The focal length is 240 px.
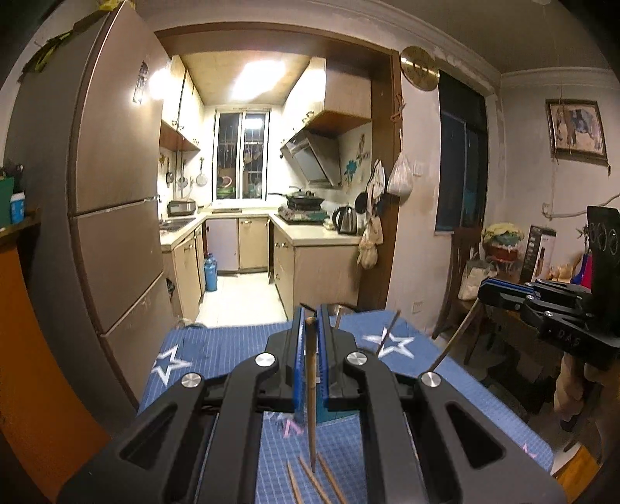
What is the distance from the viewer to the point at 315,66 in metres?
1.440

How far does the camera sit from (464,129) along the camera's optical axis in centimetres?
148.8

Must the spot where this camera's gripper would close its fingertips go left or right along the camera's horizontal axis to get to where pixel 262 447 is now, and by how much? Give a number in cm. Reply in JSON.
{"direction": "left", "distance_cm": 8.8}

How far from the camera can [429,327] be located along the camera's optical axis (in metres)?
1.804

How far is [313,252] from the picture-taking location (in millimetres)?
1608

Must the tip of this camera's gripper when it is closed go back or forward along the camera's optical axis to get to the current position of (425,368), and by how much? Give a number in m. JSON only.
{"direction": "forward", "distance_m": 0.388}

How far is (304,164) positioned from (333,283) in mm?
1460

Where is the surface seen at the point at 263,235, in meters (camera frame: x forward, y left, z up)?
(2.924, 0.606, 0.259)

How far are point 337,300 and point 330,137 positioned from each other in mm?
1491

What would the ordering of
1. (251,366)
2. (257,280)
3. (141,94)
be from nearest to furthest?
(251,366) < (141,94) < (257,280)

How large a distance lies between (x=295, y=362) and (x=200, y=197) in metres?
3.409

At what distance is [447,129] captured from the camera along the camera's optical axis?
1.418 metres

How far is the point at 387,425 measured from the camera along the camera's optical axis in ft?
0.158

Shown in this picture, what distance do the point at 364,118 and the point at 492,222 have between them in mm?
1510

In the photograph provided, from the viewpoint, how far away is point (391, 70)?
1113 millimetres

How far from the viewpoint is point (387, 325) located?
0.727m

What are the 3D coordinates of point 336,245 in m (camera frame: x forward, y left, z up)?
(1.640, -0.170, 0.080)

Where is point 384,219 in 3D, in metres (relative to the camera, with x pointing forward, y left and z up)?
(1.462, -0.467, 0.240)

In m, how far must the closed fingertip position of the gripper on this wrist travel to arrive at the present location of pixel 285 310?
2.023

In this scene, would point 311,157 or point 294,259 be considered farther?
point 311,157

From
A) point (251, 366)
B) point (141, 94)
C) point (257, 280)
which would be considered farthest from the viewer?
point (257, 280)

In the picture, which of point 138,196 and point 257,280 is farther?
point 257,280

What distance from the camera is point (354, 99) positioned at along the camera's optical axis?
4.529 feet

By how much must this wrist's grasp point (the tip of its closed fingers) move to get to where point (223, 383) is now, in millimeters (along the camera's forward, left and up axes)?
(-63, 29, -8)

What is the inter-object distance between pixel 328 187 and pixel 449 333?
181.8 cm

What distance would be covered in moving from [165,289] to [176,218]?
5.701 feet

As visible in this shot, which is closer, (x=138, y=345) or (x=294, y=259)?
(x=138, y=345)
